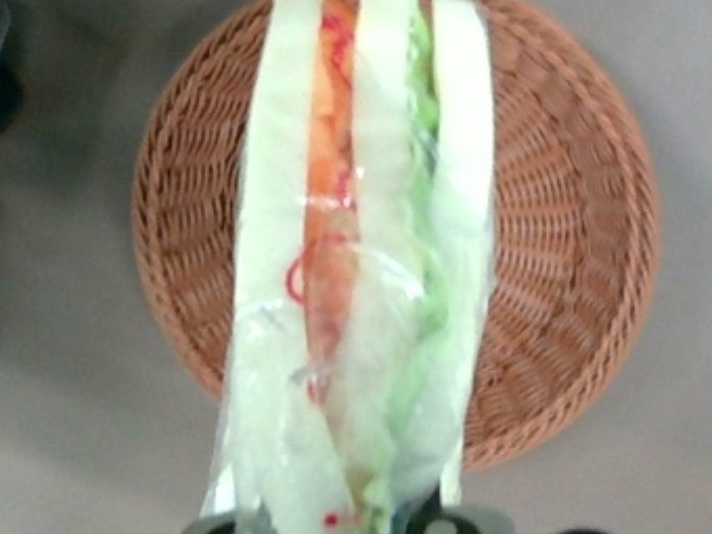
> Estimate the camera's range to the basket near (570,233).
It's 47.2 cm away.
> Please tell me the depth of the sandwich near (354,250) as seen from the camera.
That's 13.1 cm.
> What is the depth value of pixel (304,279)?
About 13.0 cm from the camera.
